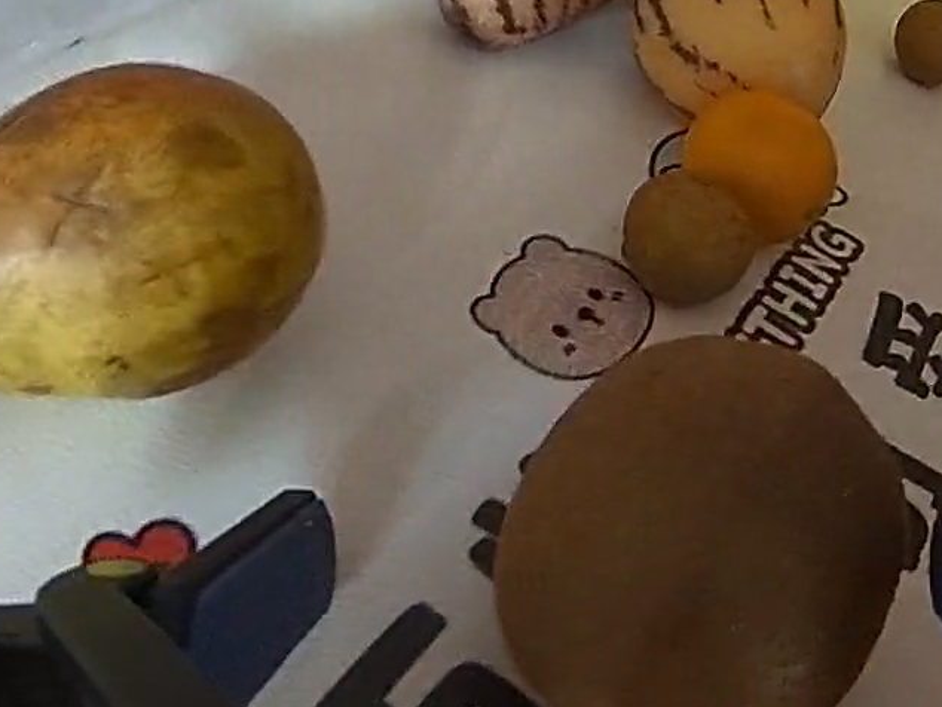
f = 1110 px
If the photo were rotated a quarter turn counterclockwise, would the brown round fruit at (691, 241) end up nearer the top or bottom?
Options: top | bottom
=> top
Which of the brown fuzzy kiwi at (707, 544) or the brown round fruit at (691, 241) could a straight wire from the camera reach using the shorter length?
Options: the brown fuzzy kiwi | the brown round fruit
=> the brown fuzzy kiwi
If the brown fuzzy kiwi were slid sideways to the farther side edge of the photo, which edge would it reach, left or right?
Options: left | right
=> left
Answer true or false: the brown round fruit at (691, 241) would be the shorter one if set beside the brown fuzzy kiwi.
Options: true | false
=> true
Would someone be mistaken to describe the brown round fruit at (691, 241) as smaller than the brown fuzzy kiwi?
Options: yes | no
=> no
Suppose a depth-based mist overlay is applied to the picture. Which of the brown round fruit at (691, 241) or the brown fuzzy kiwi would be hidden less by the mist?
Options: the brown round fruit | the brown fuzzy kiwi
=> the brown fuzzy kiwi
